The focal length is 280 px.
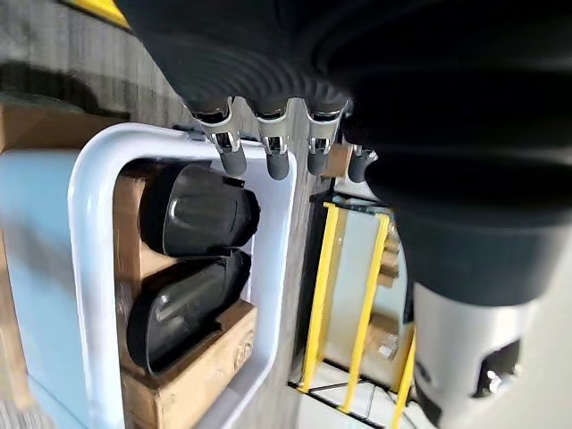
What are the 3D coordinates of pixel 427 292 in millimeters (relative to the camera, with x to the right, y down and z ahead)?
(32, 15, 67)

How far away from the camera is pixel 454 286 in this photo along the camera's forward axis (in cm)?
6.0

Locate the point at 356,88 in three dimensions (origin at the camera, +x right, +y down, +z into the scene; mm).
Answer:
(14, -31, 61)

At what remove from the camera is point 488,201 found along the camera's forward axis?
49 mm

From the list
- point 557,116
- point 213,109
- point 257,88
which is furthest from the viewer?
point 213,109

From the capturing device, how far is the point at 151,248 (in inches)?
12.15

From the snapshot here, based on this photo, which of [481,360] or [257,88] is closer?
[481,360]

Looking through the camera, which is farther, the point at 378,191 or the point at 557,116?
the point at 378,191

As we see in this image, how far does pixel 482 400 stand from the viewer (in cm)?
6.9

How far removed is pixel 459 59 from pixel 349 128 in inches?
1.14

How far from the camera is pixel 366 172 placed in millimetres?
71

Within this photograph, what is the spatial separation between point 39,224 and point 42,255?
0.03m

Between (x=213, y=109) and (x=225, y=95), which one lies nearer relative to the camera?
(x=225, y=95)

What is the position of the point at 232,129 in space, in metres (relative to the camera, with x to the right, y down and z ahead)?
(-0.031, -0.053, 0.145)

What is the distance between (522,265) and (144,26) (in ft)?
0.31

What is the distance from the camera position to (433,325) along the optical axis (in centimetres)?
6.9

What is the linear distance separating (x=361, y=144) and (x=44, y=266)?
31.0 cm

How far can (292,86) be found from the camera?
0.08m

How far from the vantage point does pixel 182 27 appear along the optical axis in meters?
0.06

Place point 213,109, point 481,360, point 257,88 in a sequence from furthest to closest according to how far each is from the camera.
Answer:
point 213,109
point 257,88
point 481,360

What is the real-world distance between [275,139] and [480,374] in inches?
5.62

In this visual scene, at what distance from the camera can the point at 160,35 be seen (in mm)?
67
